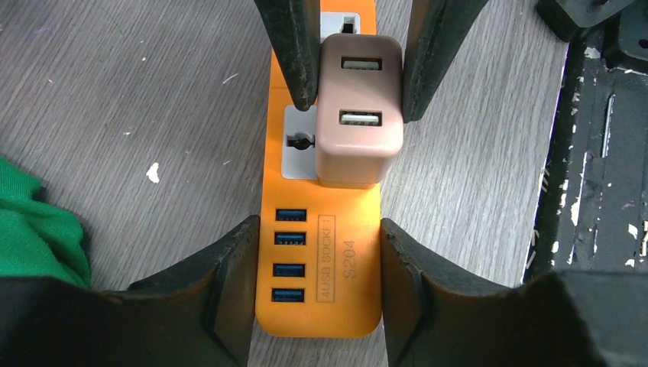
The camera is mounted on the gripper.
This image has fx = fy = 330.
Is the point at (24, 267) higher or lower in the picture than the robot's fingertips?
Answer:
The point at (24, 267) is lower in the picture.
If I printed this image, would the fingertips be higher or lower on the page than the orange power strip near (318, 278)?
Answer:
The fingertips are higher in the image.
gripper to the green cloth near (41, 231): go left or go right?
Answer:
Easy: left.
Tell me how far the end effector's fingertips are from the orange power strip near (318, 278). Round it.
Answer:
My estimate: 3 cm.
